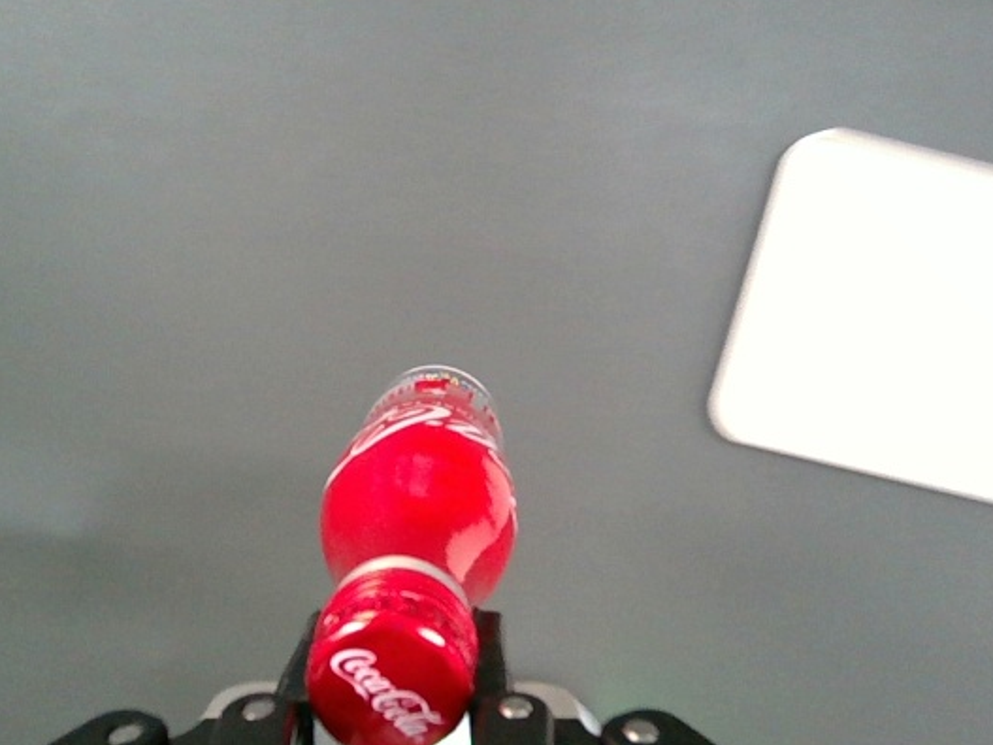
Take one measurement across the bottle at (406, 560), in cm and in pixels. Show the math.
True span ≈ 4.1 cm
Edge pixels: (325, 554), (503, 569)
Span in pixels = sqrt((503 - 325)^2 + (569 - 554)^2) = 179 px
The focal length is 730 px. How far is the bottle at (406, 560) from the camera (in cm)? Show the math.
Distance from the camera = focal length * true span / span in pixels = 730 * 4.1 / 179 = 16.7 cm
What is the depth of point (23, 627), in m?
0.662
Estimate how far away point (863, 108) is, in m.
0.577
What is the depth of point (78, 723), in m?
0.679
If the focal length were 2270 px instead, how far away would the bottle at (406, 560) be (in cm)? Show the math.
Distance from the camera = focal length * true span / span in pixels = 2270 * 4.1 / 179 = 52.0 cm
